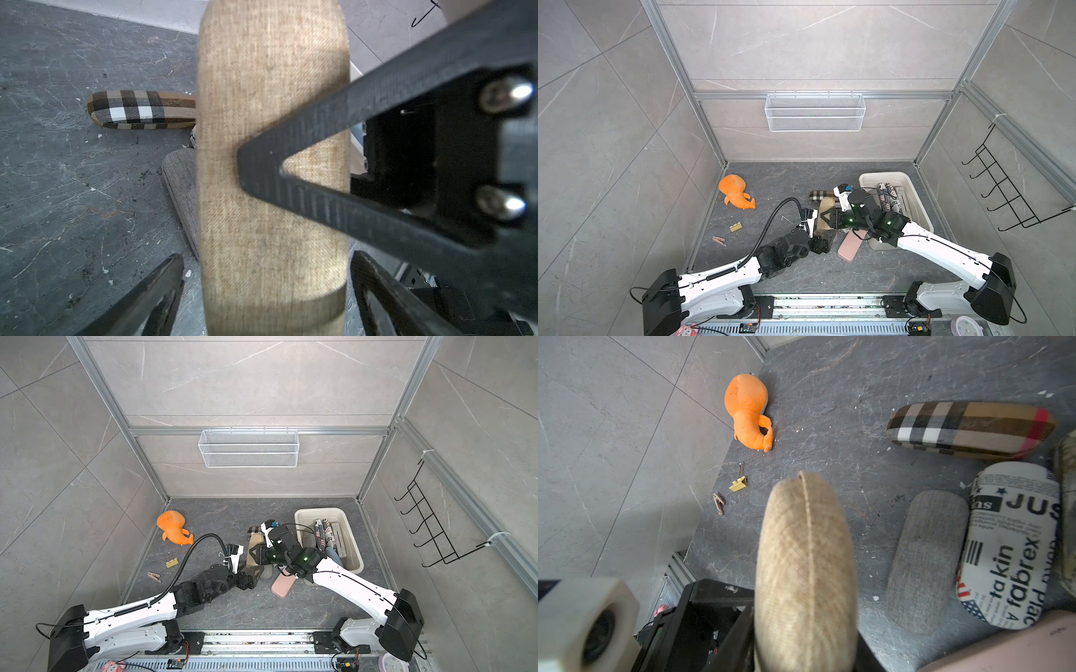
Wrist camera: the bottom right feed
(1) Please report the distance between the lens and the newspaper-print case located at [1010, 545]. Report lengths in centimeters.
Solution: 18.4
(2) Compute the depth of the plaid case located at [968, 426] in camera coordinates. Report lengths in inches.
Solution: 8.9
